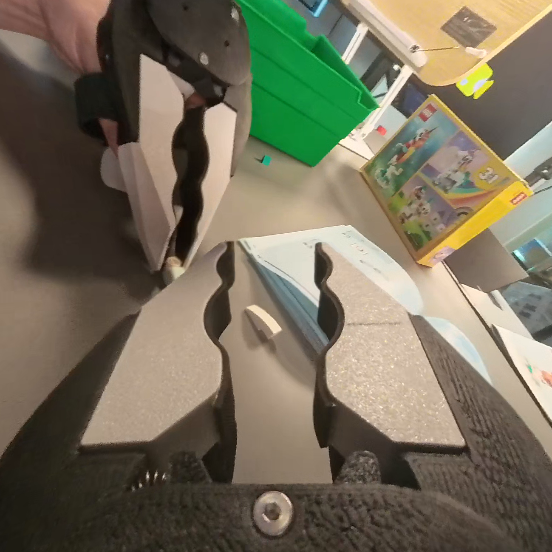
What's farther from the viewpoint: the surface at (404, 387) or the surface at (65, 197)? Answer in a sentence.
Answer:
Of the surface at (404, 387) and the surface at (65, 197), the one farther from the camera is the surface at (65, 197).
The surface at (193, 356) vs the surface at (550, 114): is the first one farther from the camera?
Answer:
no
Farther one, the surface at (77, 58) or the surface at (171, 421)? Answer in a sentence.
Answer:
Given the surface at (77, 58) and the surface at (171, 421), the farther one from the lens is the surface at (77, 58).
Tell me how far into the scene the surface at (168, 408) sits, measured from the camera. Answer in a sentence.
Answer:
The photo places the surface at (168, 408) at a depth of 6.9 centimeters.
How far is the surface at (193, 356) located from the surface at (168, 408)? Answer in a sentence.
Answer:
A string stretched from the surface at (193, 356) to the surface at (168, 408) would measure 1.5 centimeters.
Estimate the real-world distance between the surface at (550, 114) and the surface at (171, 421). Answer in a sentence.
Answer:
The surface at (550, 114) and the surface at (171, 421) are 249.1 centimeters apart.
